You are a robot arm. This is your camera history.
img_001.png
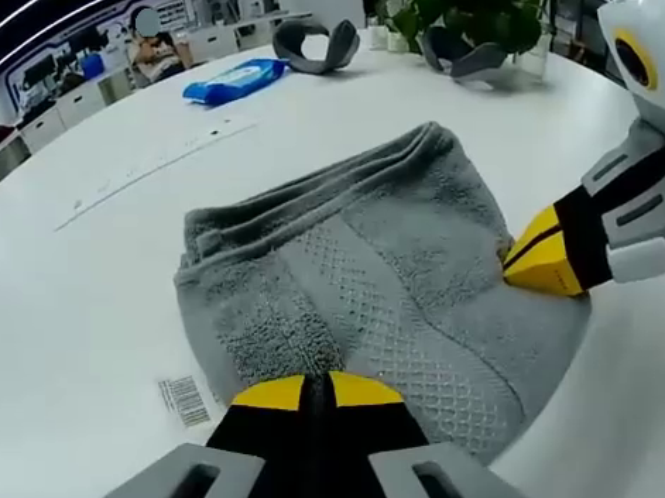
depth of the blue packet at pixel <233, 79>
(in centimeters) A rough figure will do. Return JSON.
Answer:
{"answer_cm": 42}
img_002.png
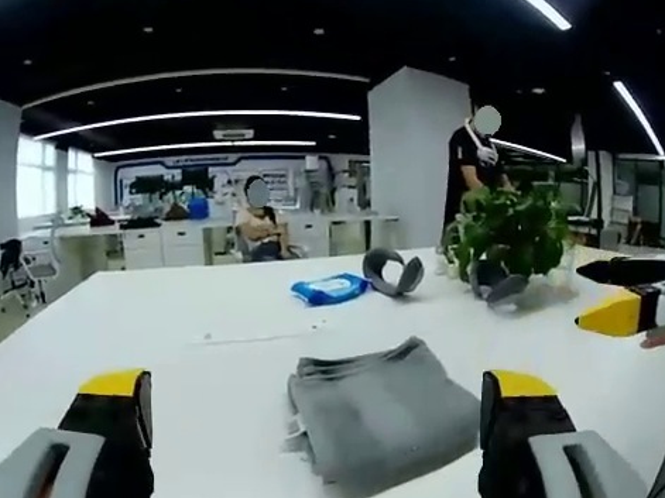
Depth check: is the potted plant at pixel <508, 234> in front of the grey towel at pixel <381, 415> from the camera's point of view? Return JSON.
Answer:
{"answer": false}
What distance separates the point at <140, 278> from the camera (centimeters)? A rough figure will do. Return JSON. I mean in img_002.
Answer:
{"answer_cm": 84}
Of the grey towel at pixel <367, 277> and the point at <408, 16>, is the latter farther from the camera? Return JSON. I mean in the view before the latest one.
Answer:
{"answer": true}
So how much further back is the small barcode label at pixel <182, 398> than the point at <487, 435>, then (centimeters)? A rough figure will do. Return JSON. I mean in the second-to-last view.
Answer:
{"answer_cm": 4}
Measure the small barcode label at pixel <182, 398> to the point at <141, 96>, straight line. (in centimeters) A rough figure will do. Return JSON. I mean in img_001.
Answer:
{"answer_cm": 77}
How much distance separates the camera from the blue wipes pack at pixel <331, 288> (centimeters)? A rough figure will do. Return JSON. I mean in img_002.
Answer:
{"answer_cm": 72}
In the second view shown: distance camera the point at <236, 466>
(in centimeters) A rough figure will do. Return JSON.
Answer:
{"answer_cm": 22}
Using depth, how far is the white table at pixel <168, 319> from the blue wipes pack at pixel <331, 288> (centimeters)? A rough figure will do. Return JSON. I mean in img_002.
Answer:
{"answer_cm": 38}
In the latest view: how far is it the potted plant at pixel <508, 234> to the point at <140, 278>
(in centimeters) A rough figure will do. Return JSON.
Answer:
{"answer_cm": 110}
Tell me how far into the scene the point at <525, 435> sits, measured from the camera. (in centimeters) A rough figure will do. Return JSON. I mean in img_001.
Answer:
{"answer_cm": 10}
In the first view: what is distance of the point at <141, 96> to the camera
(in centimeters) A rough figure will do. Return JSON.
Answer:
{"answer_cm": 58}
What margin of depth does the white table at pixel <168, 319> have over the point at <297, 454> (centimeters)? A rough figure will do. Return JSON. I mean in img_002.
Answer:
{"answer_cm": 31}
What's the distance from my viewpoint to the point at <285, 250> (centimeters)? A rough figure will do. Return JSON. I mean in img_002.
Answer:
{"answer_cm": 232}
